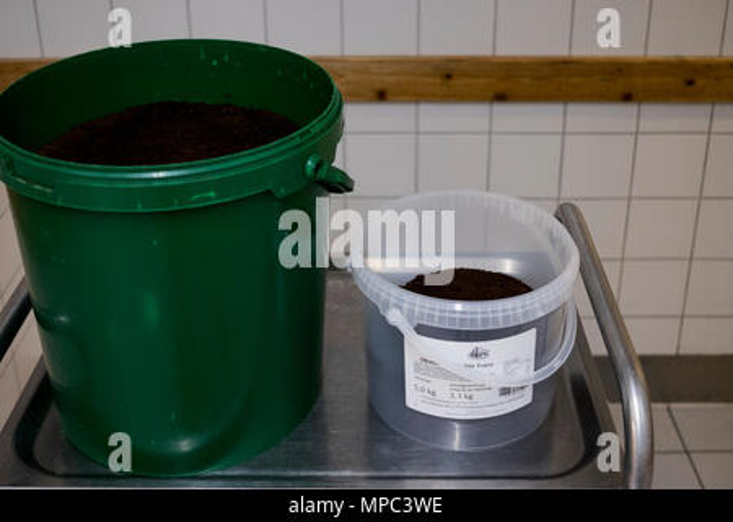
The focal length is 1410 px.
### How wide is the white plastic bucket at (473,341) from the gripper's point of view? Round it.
Approximately 0.2 m.

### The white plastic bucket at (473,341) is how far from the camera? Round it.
Approximately 1.3 m.

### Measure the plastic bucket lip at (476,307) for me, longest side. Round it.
Approximately 0.2 m.

